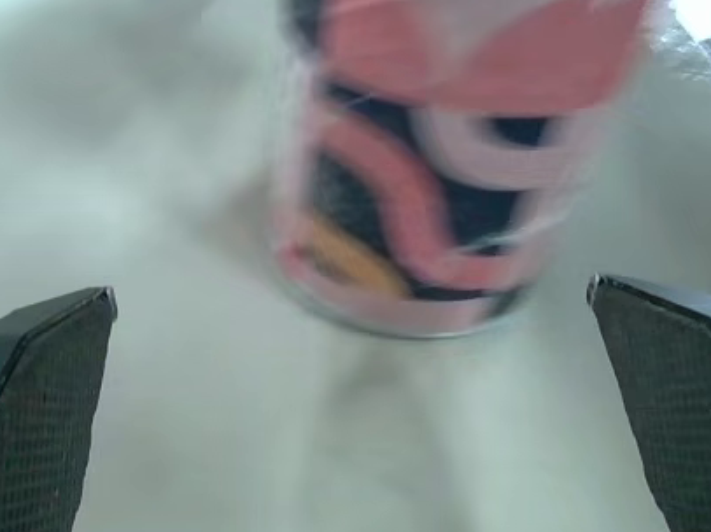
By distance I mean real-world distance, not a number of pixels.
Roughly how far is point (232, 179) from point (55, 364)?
0.093m

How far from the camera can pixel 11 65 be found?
0.185 metres

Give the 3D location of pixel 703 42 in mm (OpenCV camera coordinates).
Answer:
(136, -87, 273)

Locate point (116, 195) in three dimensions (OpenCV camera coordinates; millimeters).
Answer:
(-55, -16, 155)

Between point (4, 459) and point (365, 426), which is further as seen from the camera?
point (365, 426)

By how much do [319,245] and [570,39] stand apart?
0.060 meters

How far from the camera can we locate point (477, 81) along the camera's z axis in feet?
0.337

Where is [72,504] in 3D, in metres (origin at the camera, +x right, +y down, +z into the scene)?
(-0.034, 0.028, 0.080)

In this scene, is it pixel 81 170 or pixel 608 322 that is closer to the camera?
pixel 608 322

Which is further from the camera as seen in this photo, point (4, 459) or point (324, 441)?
point (324, 441)

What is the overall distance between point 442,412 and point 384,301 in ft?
0.078

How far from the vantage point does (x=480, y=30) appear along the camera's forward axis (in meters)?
0.098

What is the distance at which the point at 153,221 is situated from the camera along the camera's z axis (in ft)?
0.493

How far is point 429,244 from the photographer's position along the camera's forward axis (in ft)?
0.420

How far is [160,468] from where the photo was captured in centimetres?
10.7

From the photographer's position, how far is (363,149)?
0.116 meters

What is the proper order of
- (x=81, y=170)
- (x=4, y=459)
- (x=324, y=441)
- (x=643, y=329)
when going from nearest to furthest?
(x=4, y=459)
(x=643, y=329)
(x=324, y=441)
(x=81, y=170)

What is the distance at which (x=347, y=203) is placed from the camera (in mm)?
127

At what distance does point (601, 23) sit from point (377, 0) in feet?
0.105

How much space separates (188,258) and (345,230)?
1.43 inches

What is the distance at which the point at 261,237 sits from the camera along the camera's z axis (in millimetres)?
152

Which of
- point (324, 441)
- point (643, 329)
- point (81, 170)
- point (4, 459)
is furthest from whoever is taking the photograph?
point (81, 170)
